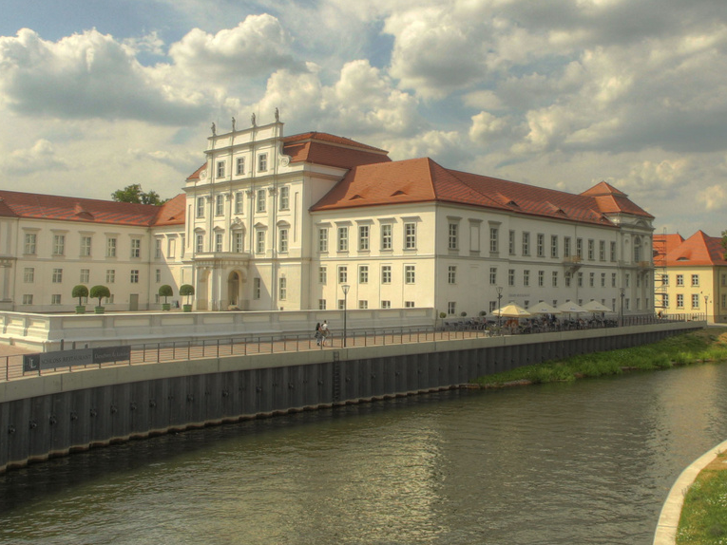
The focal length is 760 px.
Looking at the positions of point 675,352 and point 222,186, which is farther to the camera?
point 222,186

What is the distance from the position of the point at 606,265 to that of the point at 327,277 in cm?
3100

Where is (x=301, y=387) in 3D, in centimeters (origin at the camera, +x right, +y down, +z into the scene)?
(-283, 554, 3751)

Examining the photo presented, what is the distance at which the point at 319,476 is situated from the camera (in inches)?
962

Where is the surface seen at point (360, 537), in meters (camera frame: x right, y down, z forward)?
(0.01, 6.23, 18.29)

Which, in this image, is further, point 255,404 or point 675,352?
point 675,352

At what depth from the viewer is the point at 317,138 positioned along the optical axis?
71.7 metres

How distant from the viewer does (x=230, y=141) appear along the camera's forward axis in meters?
72.2

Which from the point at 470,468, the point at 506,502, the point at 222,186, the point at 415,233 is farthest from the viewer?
the point at 222,186

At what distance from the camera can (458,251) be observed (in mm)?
59169

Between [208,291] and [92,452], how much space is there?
141ft

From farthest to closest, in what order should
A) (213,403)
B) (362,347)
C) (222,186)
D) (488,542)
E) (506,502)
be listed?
(222,186) → (362,347) → (213,403) → (506,502) → (488,542)

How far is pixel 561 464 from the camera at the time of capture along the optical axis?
24627 mm

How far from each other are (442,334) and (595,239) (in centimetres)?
3250

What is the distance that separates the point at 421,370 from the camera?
4339cm

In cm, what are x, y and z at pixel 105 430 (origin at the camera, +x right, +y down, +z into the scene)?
(-951, 586, 2993)

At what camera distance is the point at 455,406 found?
127 feet

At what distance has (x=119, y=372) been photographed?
3044 centimetres

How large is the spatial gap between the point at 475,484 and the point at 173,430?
1461cm

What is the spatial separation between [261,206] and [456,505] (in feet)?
171

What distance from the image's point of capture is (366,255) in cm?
6198

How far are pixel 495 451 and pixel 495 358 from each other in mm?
21313

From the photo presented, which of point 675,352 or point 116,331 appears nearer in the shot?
point 116,331
